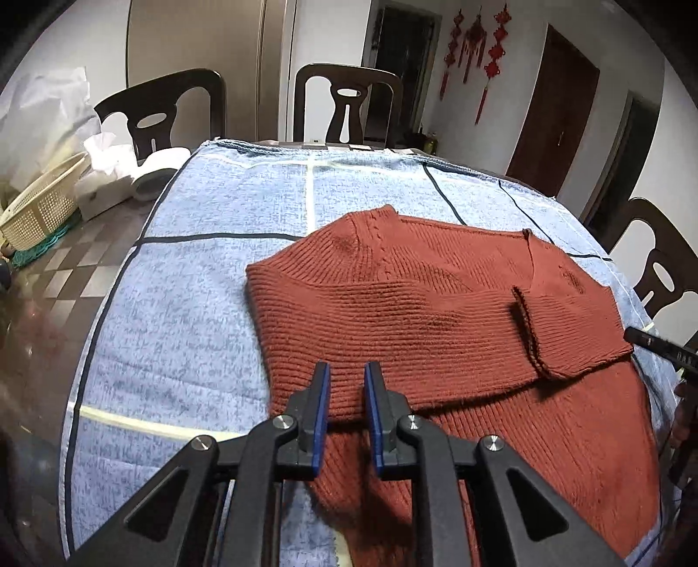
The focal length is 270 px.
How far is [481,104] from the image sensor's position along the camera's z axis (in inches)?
73.65

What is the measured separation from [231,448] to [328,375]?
5.3 cm

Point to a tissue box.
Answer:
[104, 183]

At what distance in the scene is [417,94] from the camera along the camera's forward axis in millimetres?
2669

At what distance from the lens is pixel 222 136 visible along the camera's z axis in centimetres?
55.5

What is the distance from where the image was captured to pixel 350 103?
0.838 meters

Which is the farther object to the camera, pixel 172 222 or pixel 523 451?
pixel 172 222

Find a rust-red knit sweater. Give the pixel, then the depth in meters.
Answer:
(436, 314), 0.163 meters

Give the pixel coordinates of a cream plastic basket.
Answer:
(39, 210)

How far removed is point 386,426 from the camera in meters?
0.079

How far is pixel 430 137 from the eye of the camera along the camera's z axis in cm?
278.9

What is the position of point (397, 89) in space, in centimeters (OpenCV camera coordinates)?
(20.3, -83.0, 80.5)

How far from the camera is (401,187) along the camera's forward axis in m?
0.317

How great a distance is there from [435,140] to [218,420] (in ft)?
11.578

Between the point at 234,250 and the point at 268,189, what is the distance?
11.1 cm

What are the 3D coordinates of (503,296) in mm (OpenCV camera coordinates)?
(128, -3, 193)

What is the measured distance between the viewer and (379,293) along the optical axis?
168mm

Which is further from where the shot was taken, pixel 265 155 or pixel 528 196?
pixel 528 196

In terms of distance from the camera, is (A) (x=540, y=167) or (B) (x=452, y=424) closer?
(B) (x=452, y=424)

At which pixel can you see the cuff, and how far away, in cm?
(528, 332), 16.5 cm

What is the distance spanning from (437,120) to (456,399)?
3510mm

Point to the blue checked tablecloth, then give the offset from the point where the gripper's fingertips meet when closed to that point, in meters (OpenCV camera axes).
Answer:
[196,305], offset (-0.101, -0.031, 0.033)
